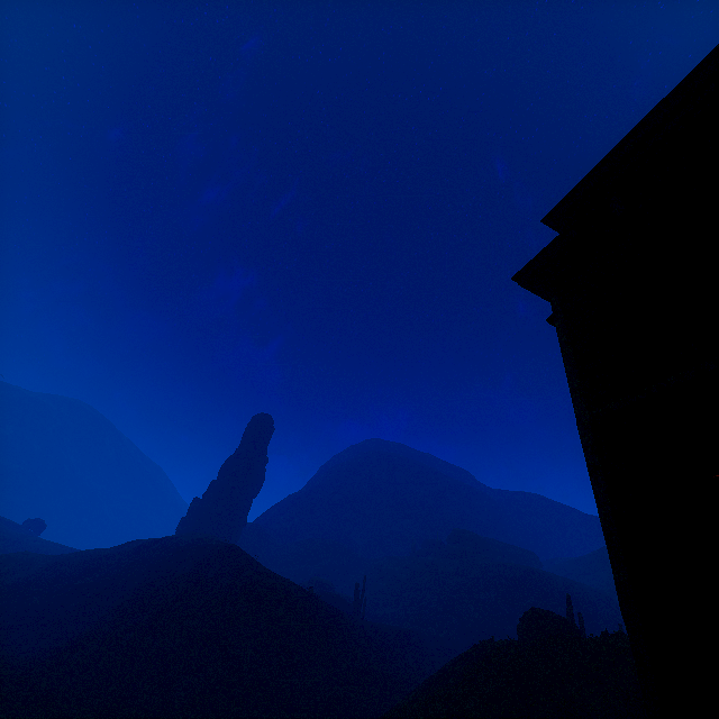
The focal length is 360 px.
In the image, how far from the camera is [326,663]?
99.1 feet

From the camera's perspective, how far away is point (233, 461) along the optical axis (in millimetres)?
73375

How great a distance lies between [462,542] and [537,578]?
49.2 ft

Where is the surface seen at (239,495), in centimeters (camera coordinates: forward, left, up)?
(6881, 2290, -2613)

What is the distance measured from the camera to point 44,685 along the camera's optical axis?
25375mm

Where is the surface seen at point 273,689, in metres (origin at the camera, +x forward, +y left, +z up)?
(26.45, 6.32, -24.26)

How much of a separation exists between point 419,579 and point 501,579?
1262 centimetres

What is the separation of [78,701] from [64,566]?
31.4 m

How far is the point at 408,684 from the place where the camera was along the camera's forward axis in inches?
1307

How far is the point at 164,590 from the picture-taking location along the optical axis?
116ft

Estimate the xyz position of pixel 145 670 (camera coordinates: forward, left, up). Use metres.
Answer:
(27.17, 16.18, -23.48)

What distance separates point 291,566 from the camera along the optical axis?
233 feet

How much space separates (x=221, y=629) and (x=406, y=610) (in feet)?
108

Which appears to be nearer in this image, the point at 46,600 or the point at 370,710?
the point at 370,710

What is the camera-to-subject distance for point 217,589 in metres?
35.7

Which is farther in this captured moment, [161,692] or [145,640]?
[145,640]

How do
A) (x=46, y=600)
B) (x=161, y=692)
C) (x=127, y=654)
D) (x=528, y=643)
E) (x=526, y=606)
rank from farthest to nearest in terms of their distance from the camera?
(x=526, y=606), (x=46, y=600), (x=127, y=654), (x=161, y=692), (x=528, y=643)

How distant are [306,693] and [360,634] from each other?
11371mm

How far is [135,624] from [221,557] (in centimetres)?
1059

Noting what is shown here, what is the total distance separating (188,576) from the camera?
36.9m

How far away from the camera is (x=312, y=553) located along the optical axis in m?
73.9

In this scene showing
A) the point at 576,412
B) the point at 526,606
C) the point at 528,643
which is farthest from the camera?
the point at 526,606
